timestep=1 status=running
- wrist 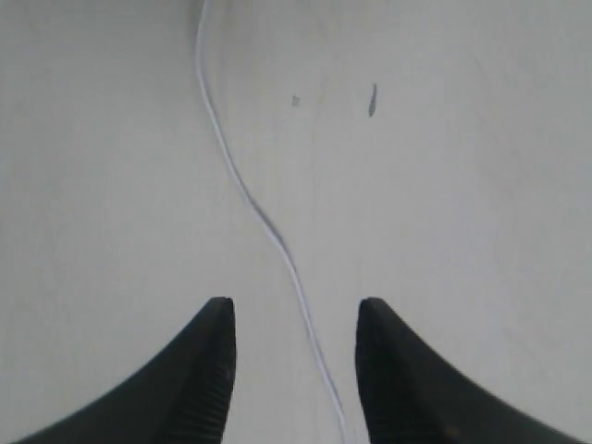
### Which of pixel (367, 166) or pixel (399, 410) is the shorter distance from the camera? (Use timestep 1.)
I'd say pixel (399, 410).

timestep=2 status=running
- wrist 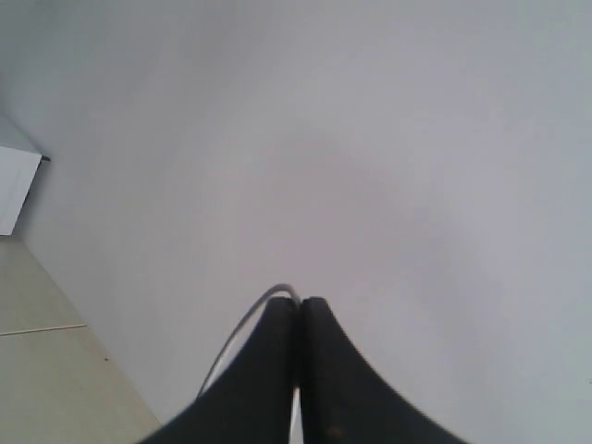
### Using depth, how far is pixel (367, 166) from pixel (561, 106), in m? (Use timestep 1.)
Around 0.083 metres, point to point.

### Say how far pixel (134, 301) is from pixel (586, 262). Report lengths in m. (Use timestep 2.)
It comes to 0.829 metres.

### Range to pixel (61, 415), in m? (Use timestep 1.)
Roughly 0.181 metres from the viewpoint.

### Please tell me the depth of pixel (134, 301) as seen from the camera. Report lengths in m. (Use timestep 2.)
The depth is 0.983 metres.

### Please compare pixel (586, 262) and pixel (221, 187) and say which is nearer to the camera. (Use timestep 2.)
Pixel (586, 262) is closest.

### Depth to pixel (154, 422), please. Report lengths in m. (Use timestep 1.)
0.065 metres or so.

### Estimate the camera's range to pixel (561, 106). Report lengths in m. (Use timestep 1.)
About 0.188 metres from the camera.

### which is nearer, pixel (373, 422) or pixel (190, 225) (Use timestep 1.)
That would be pixel (373, 422).

